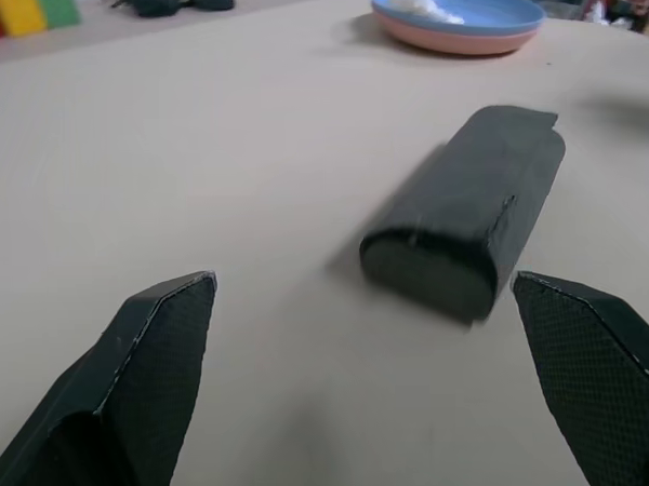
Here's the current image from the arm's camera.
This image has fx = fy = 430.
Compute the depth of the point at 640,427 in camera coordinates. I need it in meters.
Around 0.060 meters

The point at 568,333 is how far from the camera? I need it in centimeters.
Around 7.9 centimeters

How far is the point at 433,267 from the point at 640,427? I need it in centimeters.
Around 11.2 centimeters

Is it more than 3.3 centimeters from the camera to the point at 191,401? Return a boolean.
True

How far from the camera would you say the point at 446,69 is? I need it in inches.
Around 16.4 inches

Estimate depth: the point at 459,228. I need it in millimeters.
Around 168 millimeters

